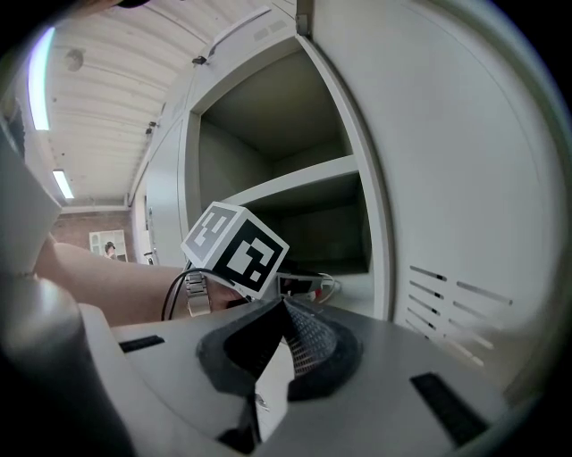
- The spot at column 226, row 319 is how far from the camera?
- 2.5 inches.
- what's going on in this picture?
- a fisheye view past a gripper shows someone's arm reaching by an open grey metal locker, with a black and white patterned marker cube in front of it.
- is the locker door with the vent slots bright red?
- no, that door is light grey.
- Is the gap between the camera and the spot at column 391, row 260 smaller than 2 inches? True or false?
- False.
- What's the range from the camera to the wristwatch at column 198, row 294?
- 5.1 inches.
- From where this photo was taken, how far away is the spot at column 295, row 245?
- 22.1 inches.
